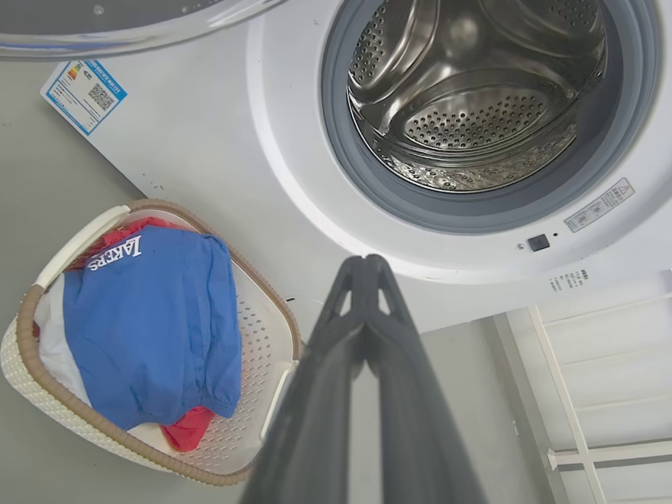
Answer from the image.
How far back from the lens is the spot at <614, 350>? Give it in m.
1.614 m.
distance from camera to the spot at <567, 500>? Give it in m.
1.714 m.
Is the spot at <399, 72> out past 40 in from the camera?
No.
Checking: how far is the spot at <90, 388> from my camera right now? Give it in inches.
15.8 in.
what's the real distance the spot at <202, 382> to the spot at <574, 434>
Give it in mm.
1909 mm.
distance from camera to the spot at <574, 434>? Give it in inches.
66.3 in.
